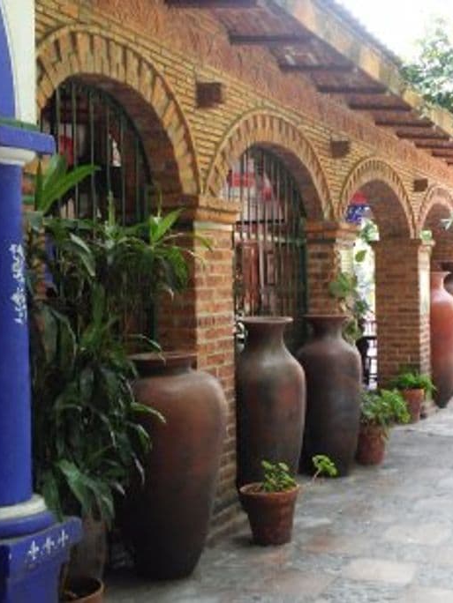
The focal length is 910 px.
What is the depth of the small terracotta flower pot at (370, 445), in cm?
697.3
